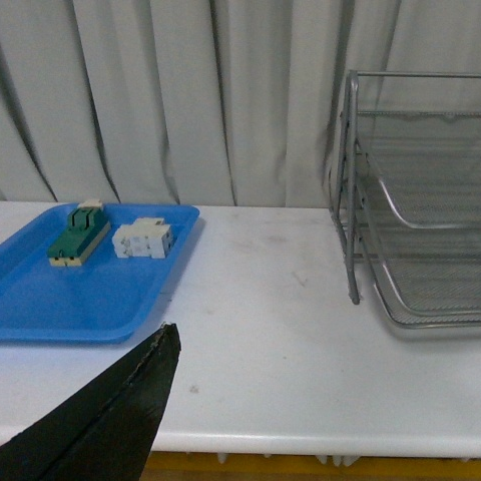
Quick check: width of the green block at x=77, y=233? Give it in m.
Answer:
0.056
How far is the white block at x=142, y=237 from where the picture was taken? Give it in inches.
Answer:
22.3
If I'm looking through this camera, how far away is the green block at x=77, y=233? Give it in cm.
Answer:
58.2
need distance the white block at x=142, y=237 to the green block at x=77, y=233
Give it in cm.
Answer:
10.4
